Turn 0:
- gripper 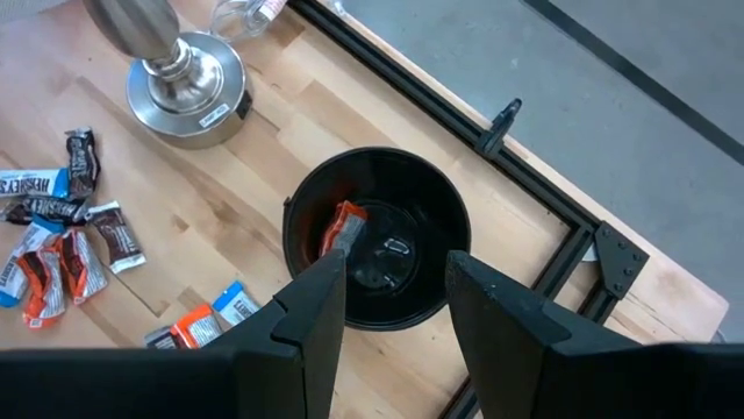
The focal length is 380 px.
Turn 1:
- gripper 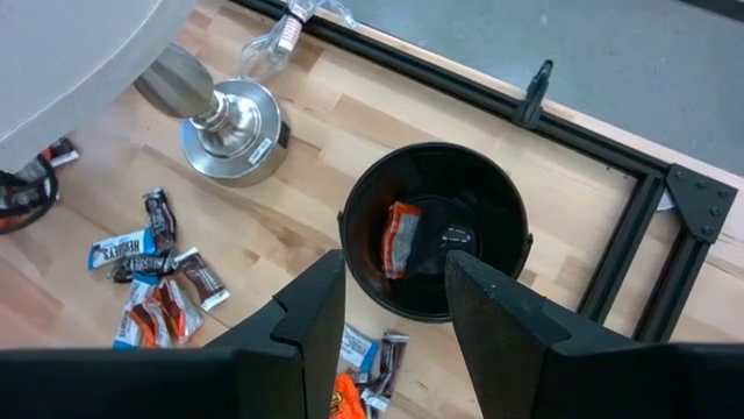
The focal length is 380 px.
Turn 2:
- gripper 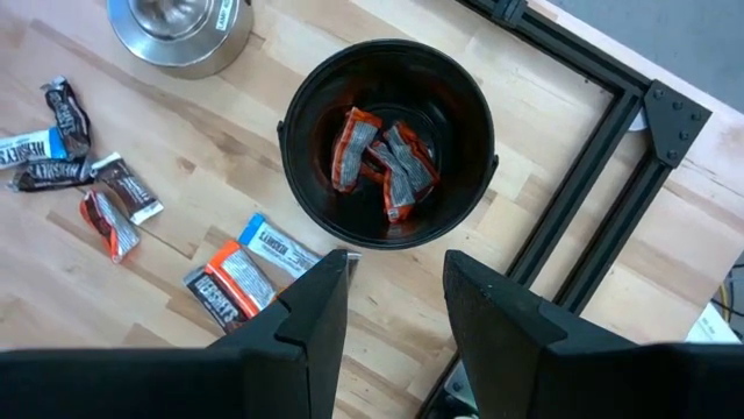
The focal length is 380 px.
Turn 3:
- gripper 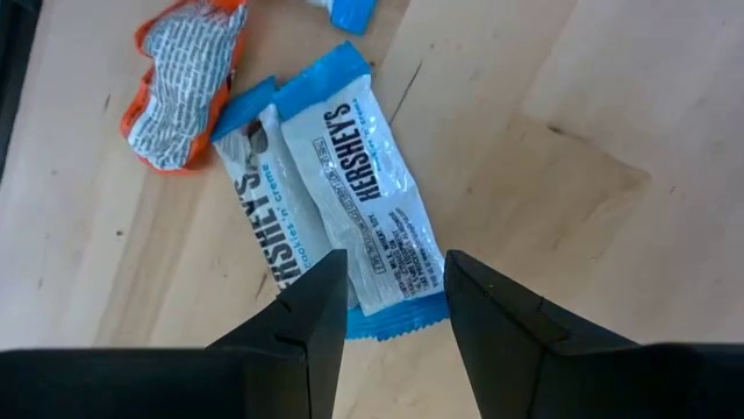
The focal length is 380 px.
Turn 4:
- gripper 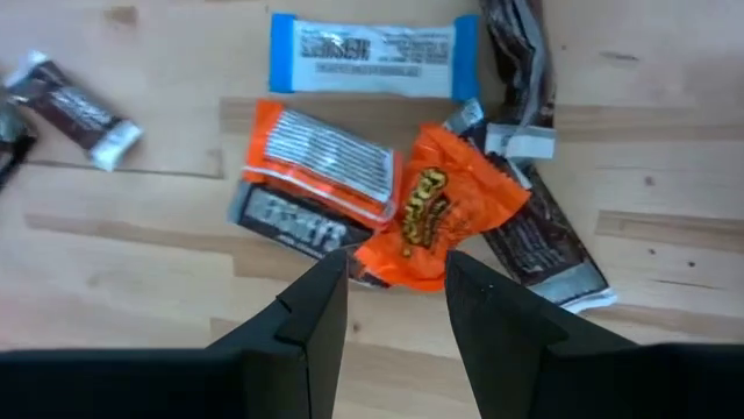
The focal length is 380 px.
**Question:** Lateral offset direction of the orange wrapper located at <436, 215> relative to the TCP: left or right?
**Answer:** right

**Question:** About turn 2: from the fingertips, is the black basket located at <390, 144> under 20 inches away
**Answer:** yes

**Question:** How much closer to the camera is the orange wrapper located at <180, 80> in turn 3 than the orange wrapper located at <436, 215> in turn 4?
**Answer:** 1.3 inches

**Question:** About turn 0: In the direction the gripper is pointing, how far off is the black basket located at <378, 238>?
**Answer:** 11.0 inches

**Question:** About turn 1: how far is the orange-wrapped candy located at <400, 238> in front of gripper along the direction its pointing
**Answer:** 10.7 inches

